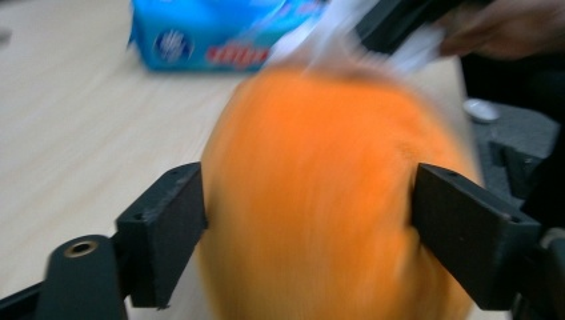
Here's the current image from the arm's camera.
<question>Check whether the spot at column 148, row 202 lies at a greater depth than the spot at column 111, row 79. (Y/N)</question>
<answer>N.</answer>
<question>Please report how much more distance separates the camera from the spot at column 172, row 64 than from the spot at column 511, row 271.</question>
<answer>Approximately 23 cm.</answer>
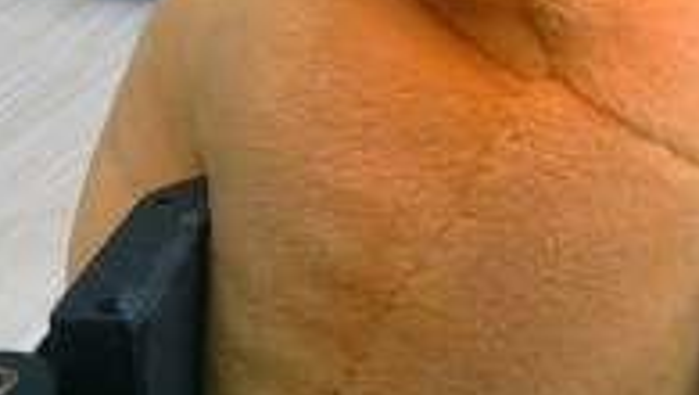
<question>Check whether the spot at column 30, row 55 lies at a greater depth than the spot at column 657, row 134. (Y/N)</question>
<answer>Y.</answer>
